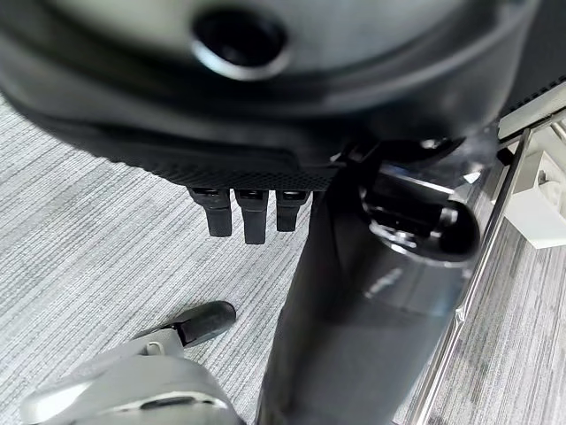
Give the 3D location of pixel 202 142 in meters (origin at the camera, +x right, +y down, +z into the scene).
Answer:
(-0.021, -0.018, 0.062)

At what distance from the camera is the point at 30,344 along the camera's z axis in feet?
1.49

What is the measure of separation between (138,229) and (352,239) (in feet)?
1.94

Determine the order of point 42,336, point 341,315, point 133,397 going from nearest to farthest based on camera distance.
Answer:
point 341,315
point 133,397
point 42,336

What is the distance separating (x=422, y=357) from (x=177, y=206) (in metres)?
0.60

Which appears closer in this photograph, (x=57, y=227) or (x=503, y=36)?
(x=503, y=36)

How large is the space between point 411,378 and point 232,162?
7.1 centimetres

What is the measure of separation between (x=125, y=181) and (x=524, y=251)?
4.697ft

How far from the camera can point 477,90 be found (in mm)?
52

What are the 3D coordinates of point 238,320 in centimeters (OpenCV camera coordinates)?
(-12.2, 20.7, 57.3)

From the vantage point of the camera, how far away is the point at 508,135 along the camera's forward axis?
3.115 ft

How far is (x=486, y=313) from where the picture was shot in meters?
0.88

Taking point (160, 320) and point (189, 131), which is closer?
point (189, 131)

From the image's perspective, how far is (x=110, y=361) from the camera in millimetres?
418

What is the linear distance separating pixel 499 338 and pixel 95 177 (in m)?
1.22

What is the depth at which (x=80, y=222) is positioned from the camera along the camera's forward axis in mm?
519

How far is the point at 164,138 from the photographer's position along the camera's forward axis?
0.06 m

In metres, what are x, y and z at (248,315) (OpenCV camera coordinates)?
(-0.103, 0.201, 0.582)

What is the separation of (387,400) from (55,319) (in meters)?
0.62

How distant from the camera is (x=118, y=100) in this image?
0.05 meters

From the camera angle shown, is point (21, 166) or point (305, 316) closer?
point (305, 316)

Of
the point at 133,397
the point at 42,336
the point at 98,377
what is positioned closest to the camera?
the point at 133,397

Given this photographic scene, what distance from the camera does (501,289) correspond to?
0.97 meters
